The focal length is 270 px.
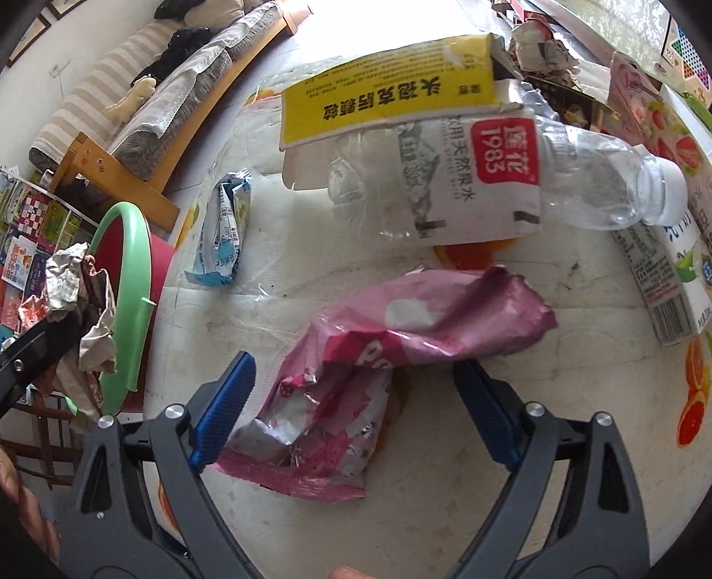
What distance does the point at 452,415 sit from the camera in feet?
0.357

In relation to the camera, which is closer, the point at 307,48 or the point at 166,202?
the point at 166,202

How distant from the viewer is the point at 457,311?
0.077m

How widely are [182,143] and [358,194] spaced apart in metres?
1.222

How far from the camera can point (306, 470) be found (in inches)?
3.82

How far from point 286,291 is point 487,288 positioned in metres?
0.113

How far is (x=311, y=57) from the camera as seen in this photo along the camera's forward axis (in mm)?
1181

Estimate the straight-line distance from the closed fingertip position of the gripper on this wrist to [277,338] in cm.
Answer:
4.8

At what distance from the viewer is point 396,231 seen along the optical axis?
0.108m

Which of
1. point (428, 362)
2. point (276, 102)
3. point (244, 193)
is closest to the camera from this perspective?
point (428, 362)

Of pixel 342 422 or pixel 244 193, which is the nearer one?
pixel 342 422

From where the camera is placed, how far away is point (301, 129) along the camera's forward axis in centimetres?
11.9

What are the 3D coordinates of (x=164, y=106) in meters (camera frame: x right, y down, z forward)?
(-0.761, -0.694, 0.735)

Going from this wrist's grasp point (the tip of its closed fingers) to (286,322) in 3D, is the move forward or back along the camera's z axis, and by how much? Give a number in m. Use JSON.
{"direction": "forward", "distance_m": 0.020}

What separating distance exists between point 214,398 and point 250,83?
1.789m

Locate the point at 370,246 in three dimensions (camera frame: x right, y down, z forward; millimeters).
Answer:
(9, -18, 151)

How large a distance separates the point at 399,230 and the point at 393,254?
39mm

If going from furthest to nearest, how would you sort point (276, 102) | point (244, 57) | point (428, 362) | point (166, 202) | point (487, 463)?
point (244, 57), point (166, 202), point (276, 102), point (487, 463), point (428, 362)

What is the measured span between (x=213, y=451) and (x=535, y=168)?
0.137 metres

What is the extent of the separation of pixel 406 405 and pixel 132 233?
248 mm

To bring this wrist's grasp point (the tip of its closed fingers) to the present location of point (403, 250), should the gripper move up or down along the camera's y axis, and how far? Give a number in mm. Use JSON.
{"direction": "up", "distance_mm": 52}

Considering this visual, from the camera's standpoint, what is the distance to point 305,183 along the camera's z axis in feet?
0.566

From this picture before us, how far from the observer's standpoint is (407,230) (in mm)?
105

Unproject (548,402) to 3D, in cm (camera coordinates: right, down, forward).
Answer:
(9.2, 5.9, 9.6)

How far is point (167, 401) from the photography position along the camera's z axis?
0.155 meters

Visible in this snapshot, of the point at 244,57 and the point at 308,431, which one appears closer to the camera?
the point at 308,431

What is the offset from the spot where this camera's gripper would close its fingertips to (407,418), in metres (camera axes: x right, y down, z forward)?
(0.024, 0.029, -0.015)
